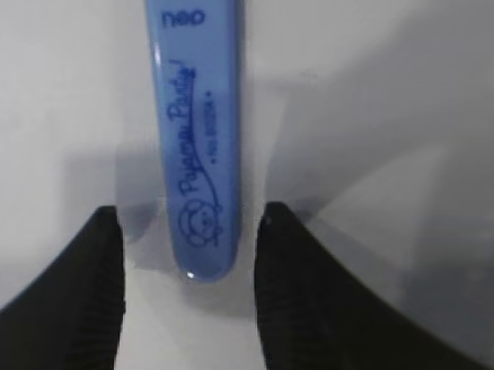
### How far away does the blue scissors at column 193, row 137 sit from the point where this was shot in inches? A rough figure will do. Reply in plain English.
Measured from the camera, the blue scissors at column 193, row 137 is 5in away.

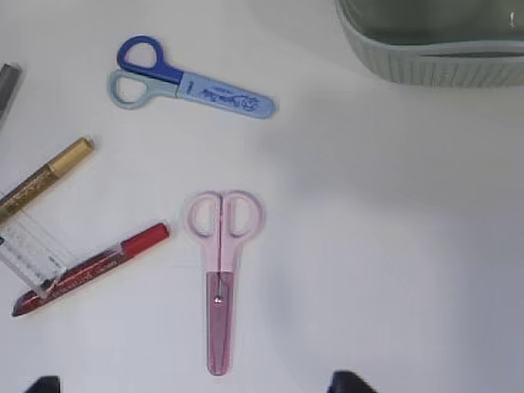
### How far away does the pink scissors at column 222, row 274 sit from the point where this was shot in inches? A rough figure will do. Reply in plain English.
Measured from the camera, the pink scissors at column 222, row 274 is 16in away.

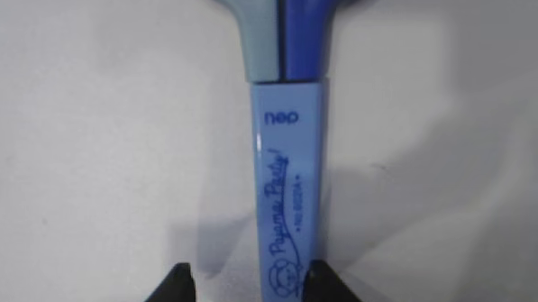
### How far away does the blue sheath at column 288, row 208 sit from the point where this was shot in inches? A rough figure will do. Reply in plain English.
Measured from the camera, the blue sheath at column 288, row 208 is 5in away.

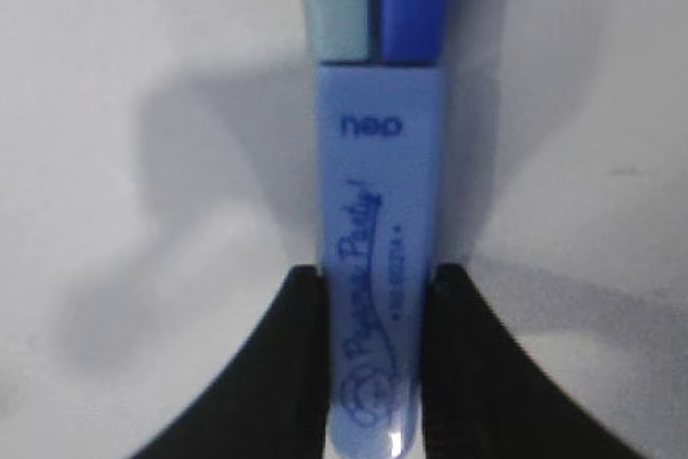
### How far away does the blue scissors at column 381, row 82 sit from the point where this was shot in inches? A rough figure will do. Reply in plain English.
Measured from the camera, the blue scissors at column 381, row 82 is 4in away.

